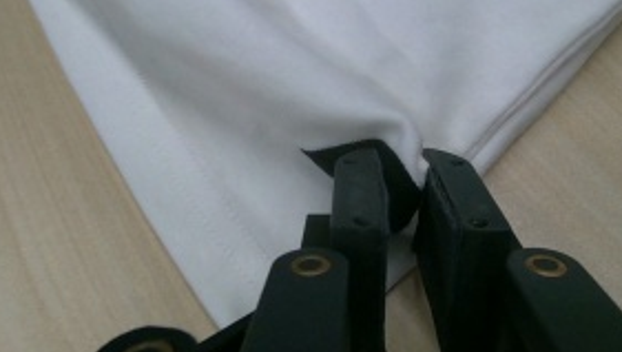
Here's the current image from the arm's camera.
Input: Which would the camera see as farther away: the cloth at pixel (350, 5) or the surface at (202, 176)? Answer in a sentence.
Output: The cloth at pixel (350, 5) is farther.
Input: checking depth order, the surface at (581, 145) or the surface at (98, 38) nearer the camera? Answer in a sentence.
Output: That's the surface at (581, 145).
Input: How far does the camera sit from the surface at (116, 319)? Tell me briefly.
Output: Depth: 12.0 centimeters.
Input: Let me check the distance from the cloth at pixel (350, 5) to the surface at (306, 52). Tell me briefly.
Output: About 2.7 centimeters, straight-line.
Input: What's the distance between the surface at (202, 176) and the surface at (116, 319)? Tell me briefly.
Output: About 4.3 centimeters, straight-line.
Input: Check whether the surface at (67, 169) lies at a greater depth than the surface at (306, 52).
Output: Yes.
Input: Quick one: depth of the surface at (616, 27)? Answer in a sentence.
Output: It's 12.4 centimeters away.
